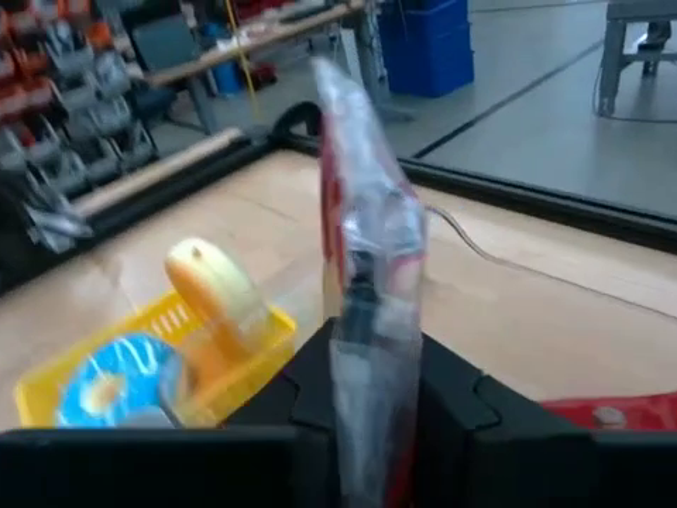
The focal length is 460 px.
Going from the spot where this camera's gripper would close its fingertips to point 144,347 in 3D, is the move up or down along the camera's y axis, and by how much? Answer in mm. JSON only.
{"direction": "down", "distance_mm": 36}

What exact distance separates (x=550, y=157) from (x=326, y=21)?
1284mm

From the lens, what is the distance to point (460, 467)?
0.062m

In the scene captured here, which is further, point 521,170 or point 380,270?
point 521,170

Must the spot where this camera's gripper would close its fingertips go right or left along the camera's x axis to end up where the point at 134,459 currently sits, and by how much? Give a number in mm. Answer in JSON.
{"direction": "left", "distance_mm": 22}

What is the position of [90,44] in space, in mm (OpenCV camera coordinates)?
(-990, -836, 1766)

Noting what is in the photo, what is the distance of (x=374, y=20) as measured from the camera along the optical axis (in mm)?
2918

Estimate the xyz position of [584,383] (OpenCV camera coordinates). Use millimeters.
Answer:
(139, 73, 262)

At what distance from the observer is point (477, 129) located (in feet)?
8.580

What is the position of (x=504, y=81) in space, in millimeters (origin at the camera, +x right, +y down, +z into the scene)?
(1123, -1175, 3137)

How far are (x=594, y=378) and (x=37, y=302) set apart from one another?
0.499 m

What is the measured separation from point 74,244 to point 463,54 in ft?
10.260

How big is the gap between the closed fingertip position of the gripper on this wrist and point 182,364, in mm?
193

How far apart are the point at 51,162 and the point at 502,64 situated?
3.086 metres

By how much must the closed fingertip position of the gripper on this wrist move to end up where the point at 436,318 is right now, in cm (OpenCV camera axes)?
(6.3, 2.7, 21.6)

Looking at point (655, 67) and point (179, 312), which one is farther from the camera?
point (655, 67)

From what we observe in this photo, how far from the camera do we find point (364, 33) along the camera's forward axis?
282.7 centimetres

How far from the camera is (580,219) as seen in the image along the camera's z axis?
376 millimetres

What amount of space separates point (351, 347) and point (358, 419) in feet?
0.034

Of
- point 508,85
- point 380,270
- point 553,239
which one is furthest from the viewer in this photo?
point 508,85

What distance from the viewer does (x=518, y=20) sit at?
14.186ft

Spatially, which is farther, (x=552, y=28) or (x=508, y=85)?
(x=552, y=28)

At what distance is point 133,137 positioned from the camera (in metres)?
1.978

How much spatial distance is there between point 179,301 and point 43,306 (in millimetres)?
229

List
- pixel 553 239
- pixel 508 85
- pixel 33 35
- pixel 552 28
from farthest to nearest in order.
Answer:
pixel 552 28
pixel 508 85
pixel 33 35
pixel 553 239

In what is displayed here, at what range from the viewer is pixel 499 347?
0.965ft

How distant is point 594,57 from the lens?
3167 millimetres
